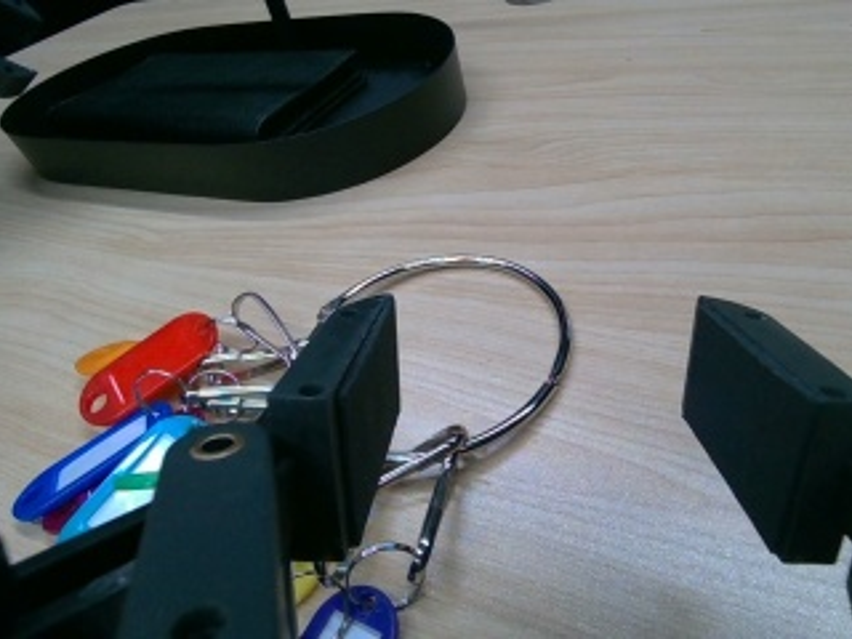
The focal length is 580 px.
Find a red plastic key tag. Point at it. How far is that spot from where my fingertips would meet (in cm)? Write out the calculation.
Where the fingertips would meet: at (542, 353), depth: about 11.2 cm
Red plastic key tag: at (174, 350), depth: about 18.3 cm
Forward = object depth - fingertip depth = 18.3 - 11.2 = 7.1 cm
Right of the fingertips: about -11.1 cm
Down from the fingertips: about 0.3 cm
Distance = sqrt(forward^2 + right^2 + down^2) = sqrt(7.1^2 + (-11.1)^2 + 0.3^2) = 13.2 cm
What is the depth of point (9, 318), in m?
0.238
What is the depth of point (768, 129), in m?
0.245
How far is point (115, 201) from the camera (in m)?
0.298
